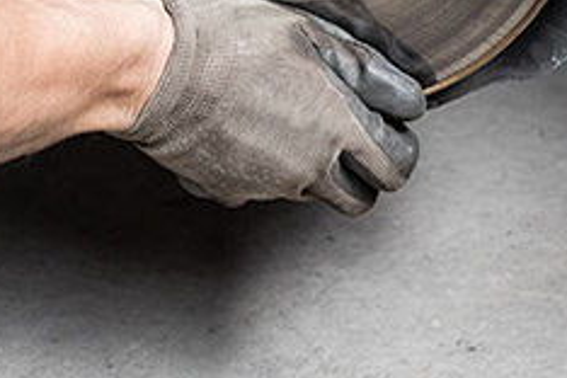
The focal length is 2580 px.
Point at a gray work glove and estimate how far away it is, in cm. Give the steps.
Position in the image: (277, 107)
Edges: (165, 71), (415, 151)
Span in pixels = √((415 − 165)² + (151 − 71)²) = 262 px
Real span ≈ 13.3 cm
Depth = focal length × real span ÷ span in pixels = 2580 × 13.3 ÷ 262 = 131.0 cm
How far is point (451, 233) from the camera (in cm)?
153.8
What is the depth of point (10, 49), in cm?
118.8
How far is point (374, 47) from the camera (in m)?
1.352
